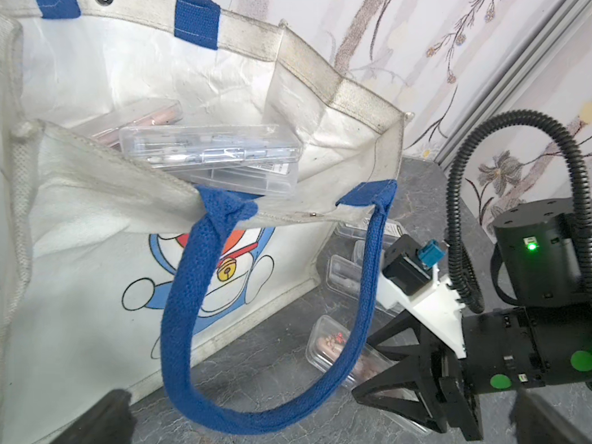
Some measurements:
If I'm looking through this camera, how far away is pixel (x=507, y=47)? Answer in centimeters.
Approximately 71.2 centimeters.
Who is nearer to the camera, pixel (x=359, y=195) or pixel (x=198, y=20)?
Pixel (x=359, y=195) sits closer.
Report the depth value at pixel (x=318, y=315). Answer in centimeters.
It's roughly 42.8 centimeters from the lens.
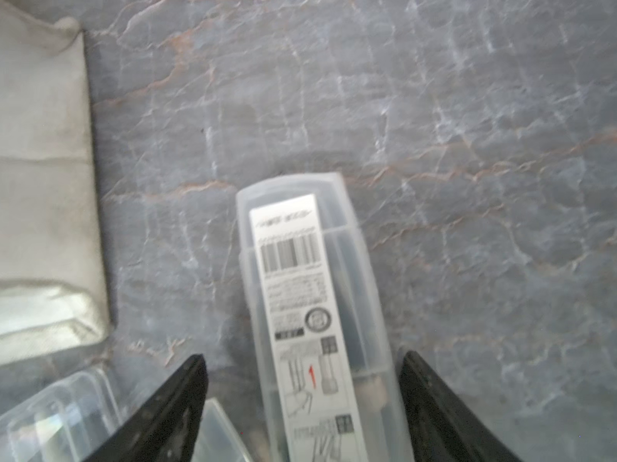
If I'm looking through this camera, how far away is pixel (x=561, y=135)? Answer in centimeters.
Approximately 10.0 centimeters.
Who is nearer to the camera, pixel (x=51, y=43) or pixel (x=531, y=199)?
Pixel (x=531, y=199) sits closer.
Report the depth value at pixel (x=54, y=128). Answer in centimeters.
It's roughly 11.2 centimeters from the lens.
